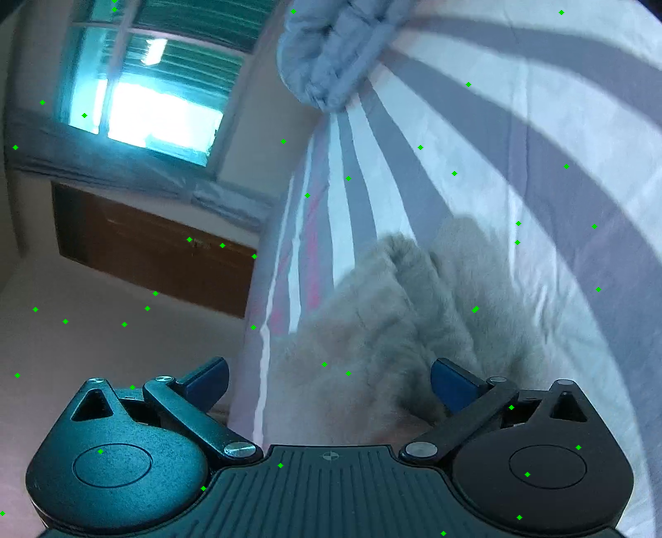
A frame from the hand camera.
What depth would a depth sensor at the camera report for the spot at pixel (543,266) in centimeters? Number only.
16.2
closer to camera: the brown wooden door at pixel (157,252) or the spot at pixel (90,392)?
spot at pixel (90,392)
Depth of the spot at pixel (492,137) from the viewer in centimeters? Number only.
22.4
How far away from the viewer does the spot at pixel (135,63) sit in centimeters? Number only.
122.8
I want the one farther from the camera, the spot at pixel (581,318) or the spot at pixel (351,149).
spot at pixel (351,149)
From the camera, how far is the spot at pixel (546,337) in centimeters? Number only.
14.7
